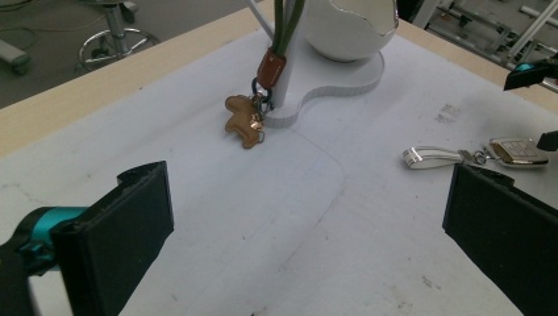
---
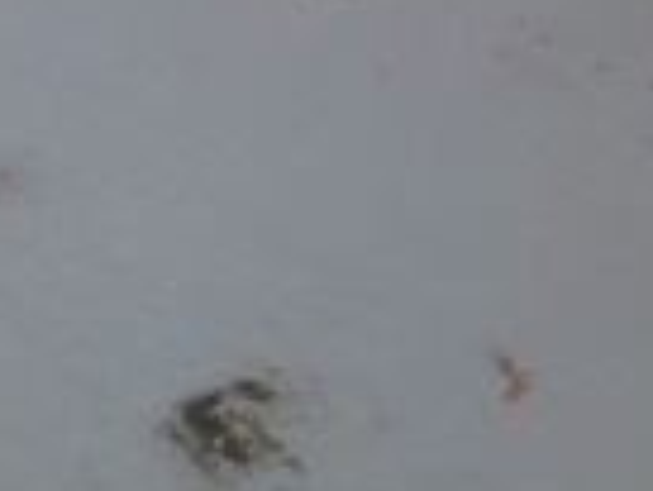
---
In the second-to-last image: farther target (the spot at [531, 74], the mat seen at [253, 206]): spot at [531, 74]
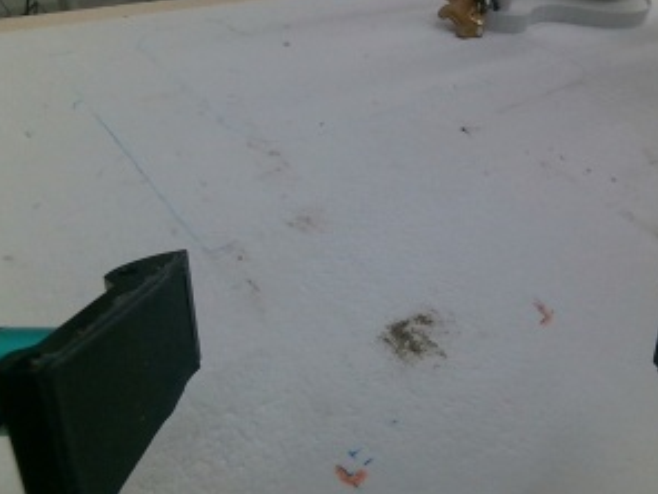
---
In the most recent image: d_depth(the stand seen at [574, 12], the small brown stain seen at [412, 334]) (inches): 10.2
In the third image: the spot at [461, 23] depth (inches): 15.4
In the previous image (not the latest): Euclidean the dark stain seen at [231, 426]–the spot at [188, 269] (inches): 1.5
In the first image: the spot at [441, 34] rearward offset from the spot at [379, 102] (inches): 58.1
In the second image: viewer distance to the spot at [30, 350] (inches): 7.1
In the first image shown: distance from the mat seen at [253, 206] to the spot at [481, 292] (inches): 8.1
